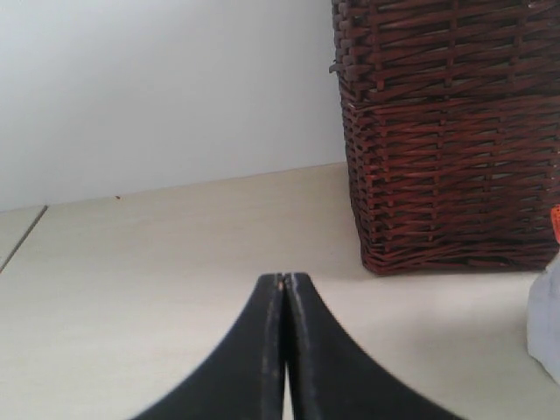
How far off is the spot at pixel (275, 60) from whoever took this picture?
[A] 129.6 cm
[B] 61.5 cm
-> B
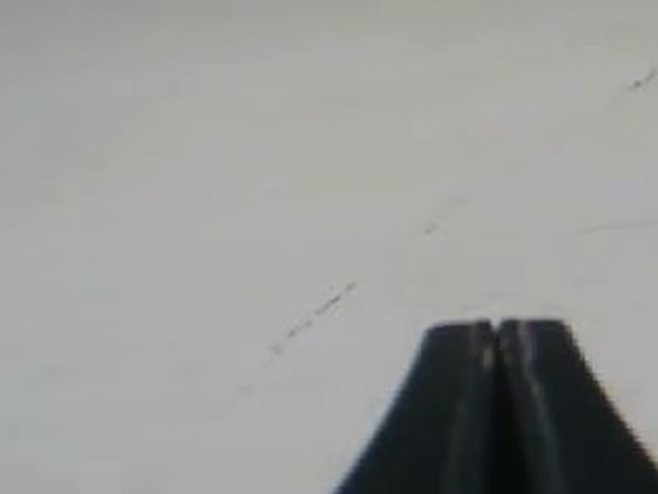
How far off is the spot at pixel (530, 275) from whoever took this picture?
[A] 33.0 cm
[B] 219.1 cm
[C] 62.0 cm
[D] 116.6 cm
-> A
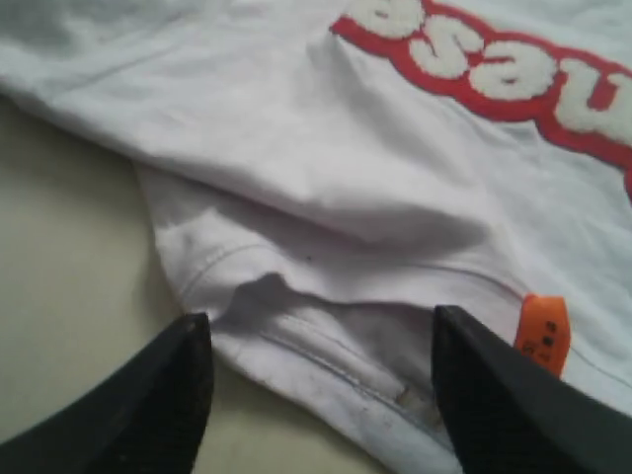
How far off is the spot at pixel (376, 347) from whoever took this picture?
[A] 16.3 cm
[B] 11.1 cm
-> A
